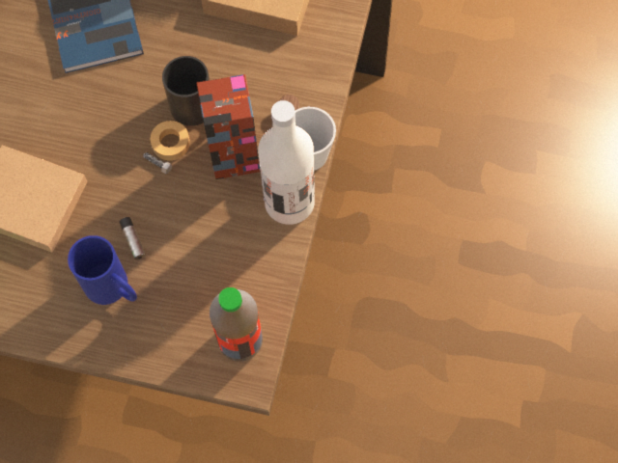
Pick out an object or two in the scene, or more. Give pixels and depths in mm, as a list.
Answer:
- mug (184, 83): 1843 mm

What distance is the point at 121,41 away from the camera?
1.876 meters

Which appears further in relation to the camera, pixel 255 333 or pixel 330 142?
pixel 330 142

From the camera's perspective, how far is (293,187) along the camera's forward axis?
1.648m

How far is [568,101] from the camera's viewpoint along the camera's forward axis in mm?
2536

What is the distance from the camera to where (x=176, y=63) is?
177.8 centimetres

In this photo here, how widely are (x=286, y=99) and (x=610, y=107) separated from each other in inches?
38.90

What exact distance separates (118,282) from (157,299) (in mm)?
106

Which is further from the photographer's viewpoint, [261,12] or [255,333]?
[261,12]

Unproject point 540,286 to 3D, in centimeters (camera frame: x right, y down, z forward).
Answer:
(46.9, 11.3, 238.6)

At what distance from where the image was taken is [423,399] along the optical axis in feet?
7.562

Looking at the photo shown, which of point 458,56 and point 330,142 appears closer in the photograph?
point 330,142

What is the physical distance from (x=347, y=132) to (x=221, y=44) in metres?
0.670

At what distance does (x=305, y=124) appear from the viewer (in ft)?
5.867

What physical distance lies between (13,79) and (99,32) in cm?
15.7

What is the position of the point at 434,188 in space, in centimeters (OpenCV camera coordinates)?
(26.2, -9.0, 246.6)

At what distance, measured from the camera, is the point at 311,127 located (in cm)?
179.6

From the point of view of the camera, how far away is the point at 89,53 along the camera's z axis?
186.9cm
